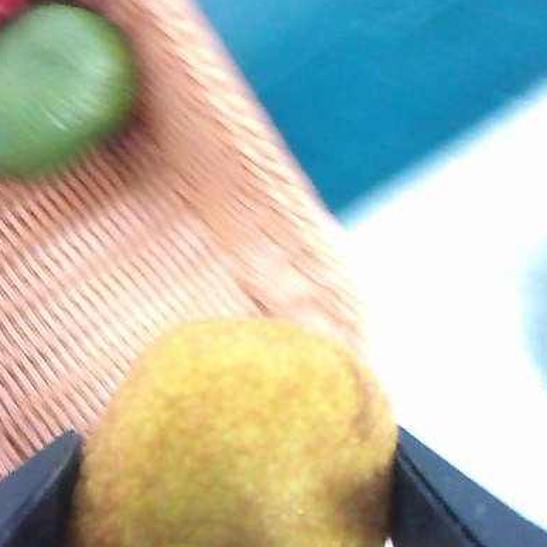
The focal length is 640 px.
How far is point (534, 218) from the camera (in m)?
0.317
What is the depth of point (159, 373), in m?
0.101
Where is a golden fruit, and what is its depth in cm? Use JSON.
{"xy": [231, 482], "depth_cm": 9.2}
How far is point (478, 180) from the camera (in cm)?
31.5
